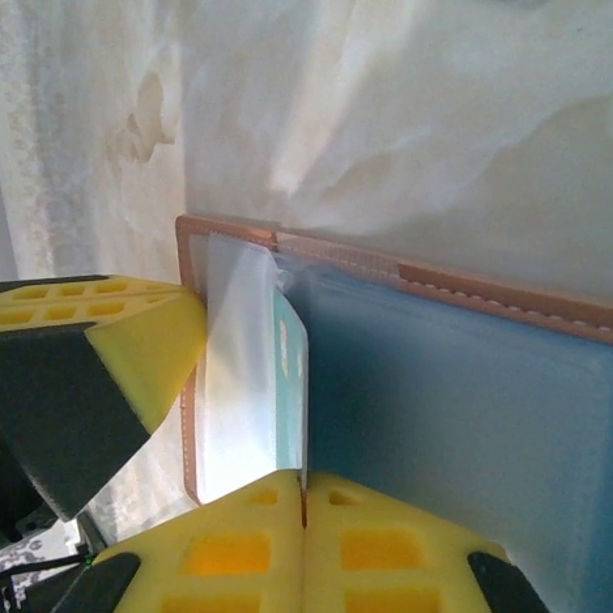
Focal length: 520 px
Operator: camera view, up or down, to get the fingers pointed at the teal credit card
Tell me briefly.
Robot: Up, in the image.
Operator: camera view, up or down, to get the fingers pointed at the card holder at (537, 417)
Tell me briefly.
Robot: Up, in the image.
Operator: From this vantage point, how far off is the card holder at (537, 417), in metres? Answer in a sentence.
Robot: I'd estimate 0.073m.
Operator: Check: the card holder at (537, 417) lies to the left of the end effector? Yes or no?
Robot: No
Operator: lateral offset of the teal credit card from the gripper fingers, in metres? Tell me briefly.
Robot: For the teal credit card: 0.002m to the left.
